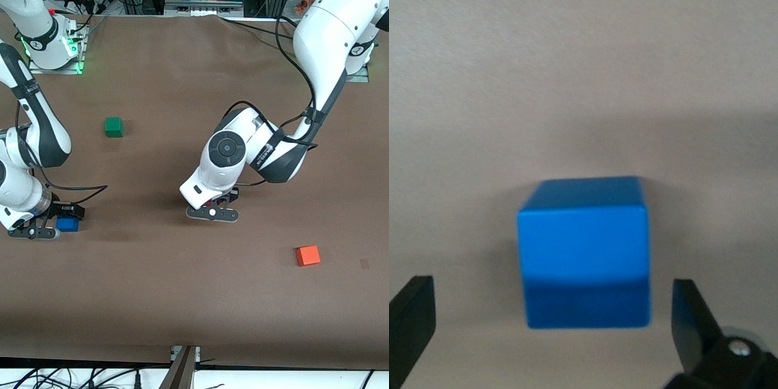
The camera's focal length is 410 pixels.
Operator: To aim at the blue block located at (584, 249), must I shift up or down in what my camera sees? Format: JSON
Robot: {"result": "up"}
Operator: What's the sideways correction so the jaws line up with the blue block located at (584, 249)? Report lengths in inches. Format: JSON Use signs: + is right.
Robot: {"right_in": 0.4}
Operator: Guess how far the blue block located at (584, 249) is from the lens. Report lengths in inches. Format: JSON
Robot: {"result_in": 5.9}
